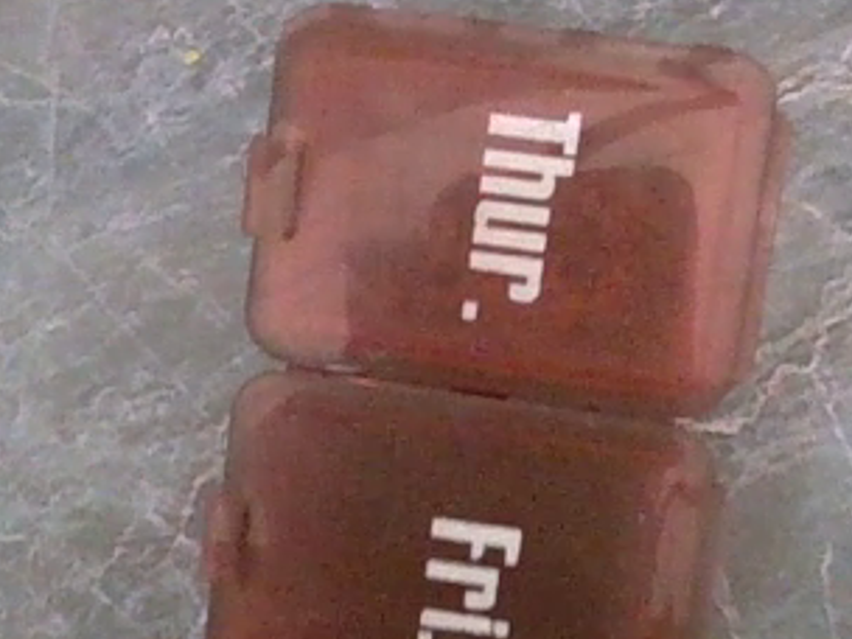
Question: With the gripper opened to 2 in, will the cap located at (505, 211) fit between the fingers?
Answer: Yep.

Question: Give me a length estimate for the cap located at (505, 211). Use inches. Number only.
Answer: 1.6

